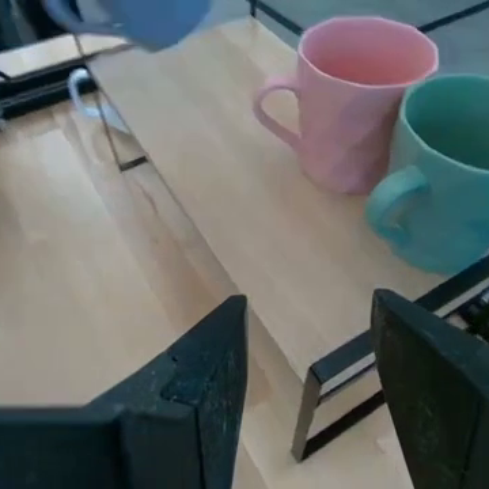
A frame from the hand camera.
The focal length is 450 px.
<question>pointing at the green mug at column 480, row 137: required horizontal and vertical move
Tell me briefly.</question>
<answer>Slide 119 millimetres to the right and 22 millimetres up.</answer>
<question>Tell me which way, left or right, the TCP should go for the coral pink mug at column 366, row 55. Tell me briefly.</question>
<answer>My answer: right.</answer>
<question>How far forward is the coral pink mug at column 366, row 55, measured from the fingertips along where the gripper points? Tell me briefly.</question>
<answer>236 millimetres ahead.</answer>
<question>How far is it, along the gripper's heading, from the fingertips to the green mug at column 480, row 137? Tell me briefly.</question>
<answer>Still 176 millimetres.</answer>
